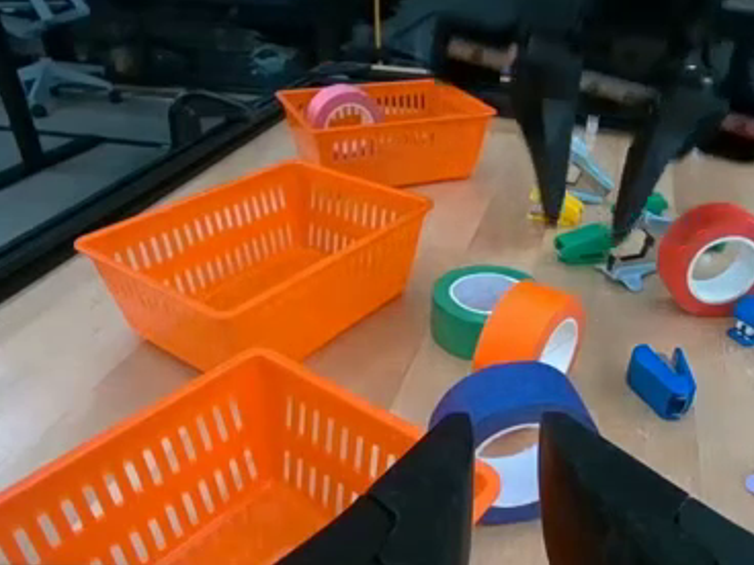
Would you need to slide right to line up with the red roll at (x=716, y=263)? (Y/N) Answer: Y
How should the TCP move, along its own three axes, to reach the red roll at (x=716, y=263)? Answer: 140 millimeters to the right, 36 millimeters down and 257 millimeters forward
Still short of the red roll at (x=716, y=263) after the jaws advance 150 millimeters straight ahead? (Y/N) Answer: Y
